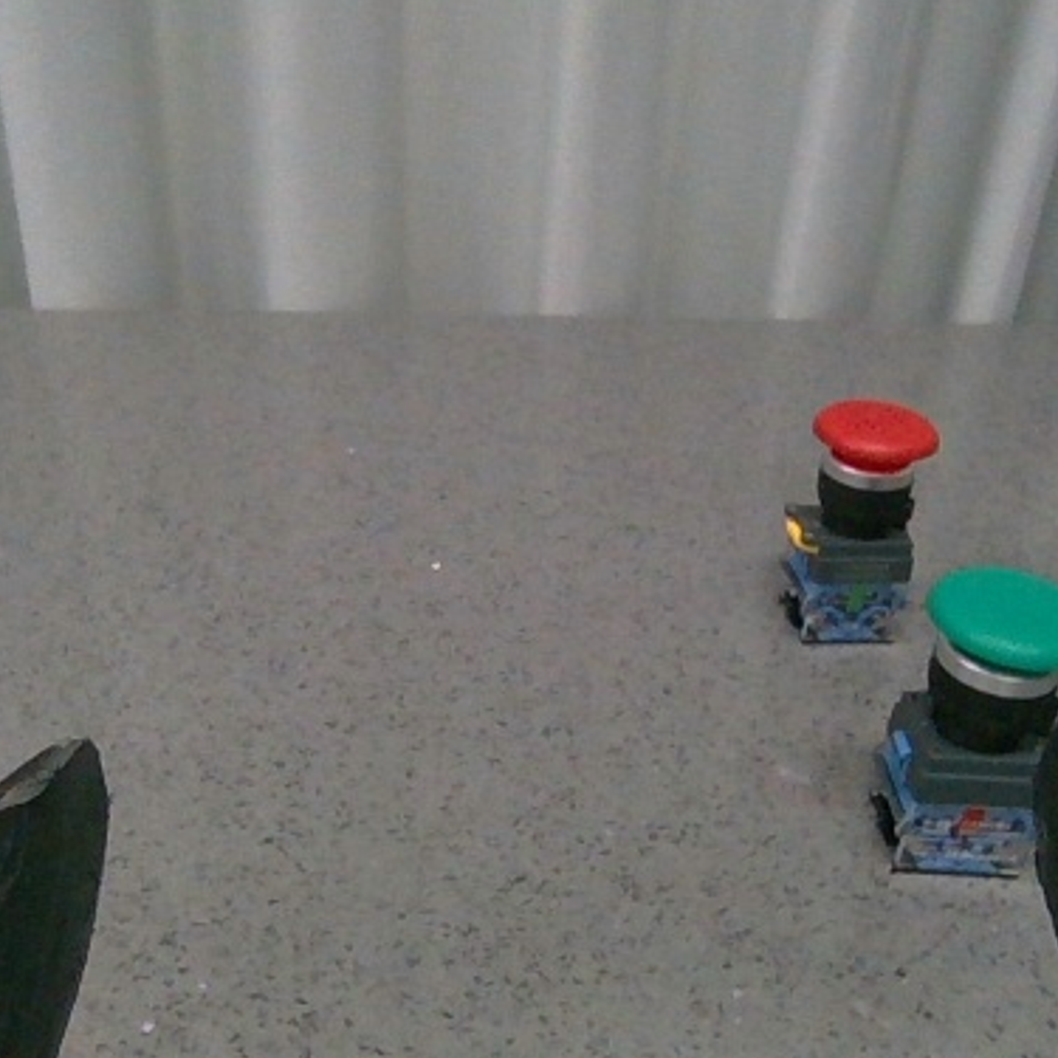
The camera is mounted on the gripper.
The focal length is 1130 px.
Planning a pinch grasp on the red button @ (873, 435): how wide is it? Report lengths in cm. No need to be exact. The red button @ (873, 435) is roughly 4 centimeters across.
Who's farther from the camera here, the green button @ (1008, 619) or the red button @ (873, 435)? Measured from the camera, the farther of the green button @ (1008, 619) and the red button @ (873, 435) is the red button.
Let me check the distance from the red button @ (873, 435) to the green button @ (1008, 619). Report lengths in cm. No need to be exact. Measured in 3D, the distance from the red button @ (873, 435) to the green button @ (1008, 619) is 10 centimeters.
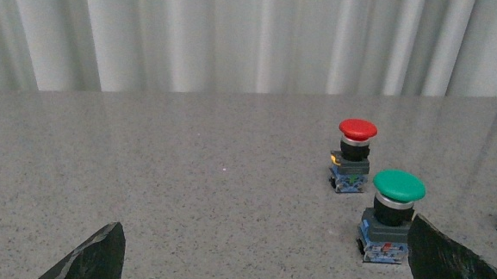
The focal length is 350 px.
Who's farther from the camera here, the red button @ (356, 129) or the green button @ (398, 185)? Measured from the camera, the farther of the red button @ (356, 129) and the green button @ (398, 185) is the red button.
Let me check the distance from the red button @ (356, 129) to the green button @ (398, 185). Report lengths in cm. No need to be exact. Measured in 3D, the distance from the red button @ (356, 129) to the green button @ (398, 185) is 10 centimeters.
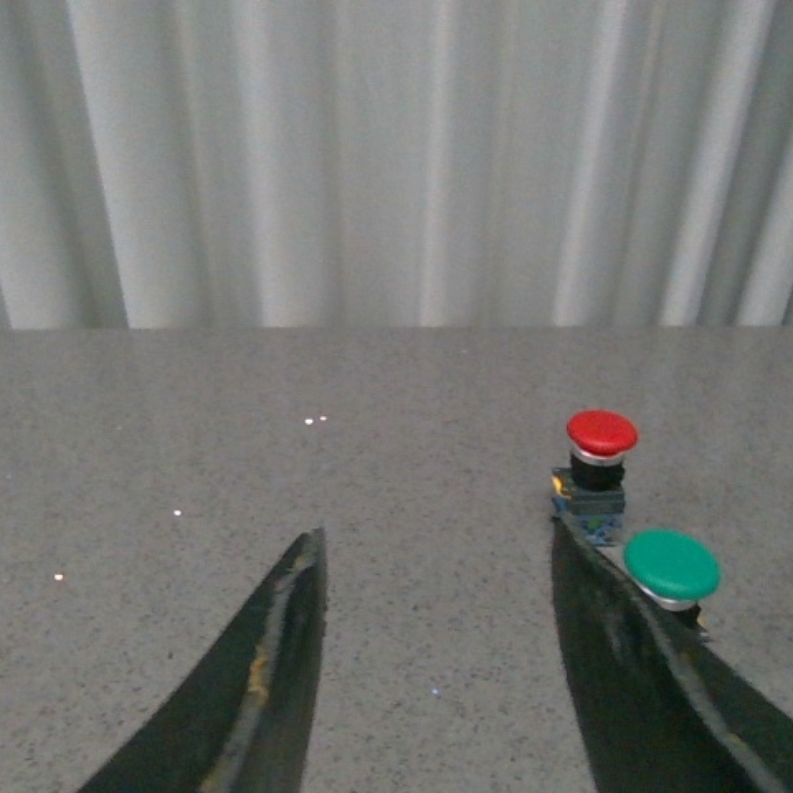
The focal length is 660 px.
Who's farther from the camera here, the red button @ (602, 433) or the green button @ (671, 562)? Measured from the camera, the farther of the red button @ (602, 433) and the green button @ (671, 562) is the red button.
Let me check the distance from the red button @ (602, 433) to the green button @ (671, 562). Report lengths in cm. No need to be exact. Measured in 3D, the distance from the red button @ (602, 433) to the green button @ (671, 562) is 10 centimeters.
